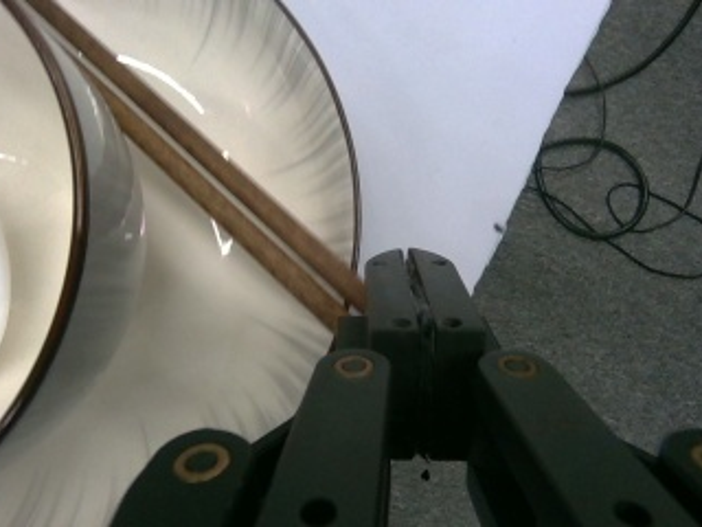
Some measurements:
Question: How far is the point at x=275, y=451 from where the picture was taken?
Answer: Approx. 2.5 inches.

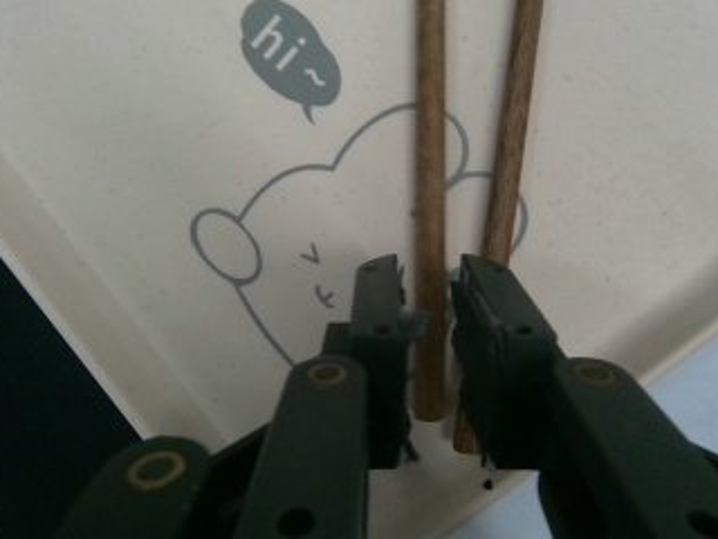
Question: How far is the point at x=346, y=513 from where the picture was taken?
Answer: Approx. 1.9 inches.

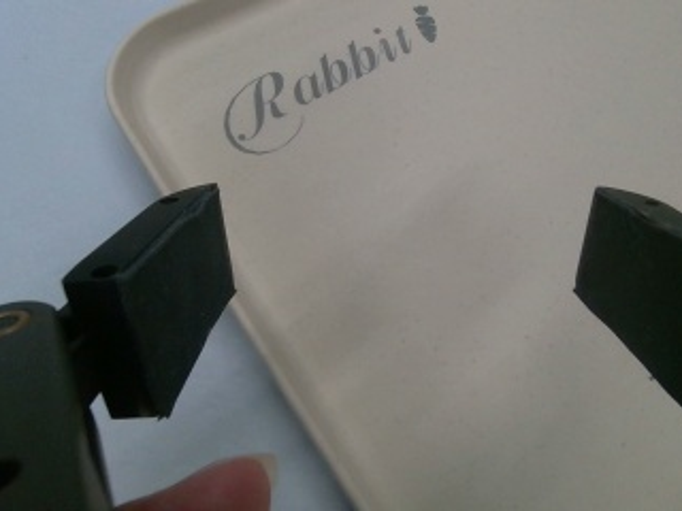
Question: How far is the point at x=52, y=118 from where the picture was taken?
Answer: Approx. 7.1 inches.

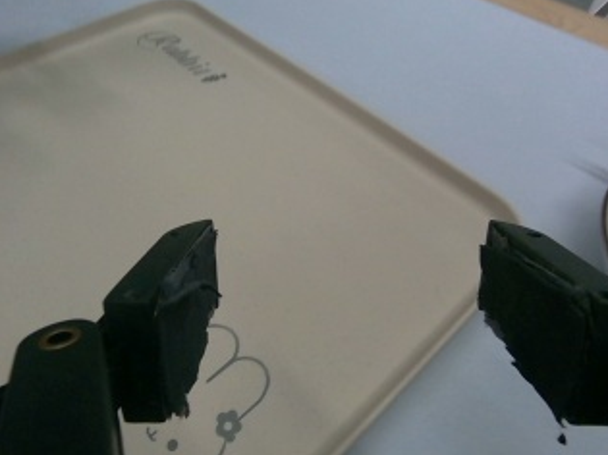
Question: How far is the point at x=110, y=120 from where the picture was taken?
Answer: Approx. 12.1 inches.

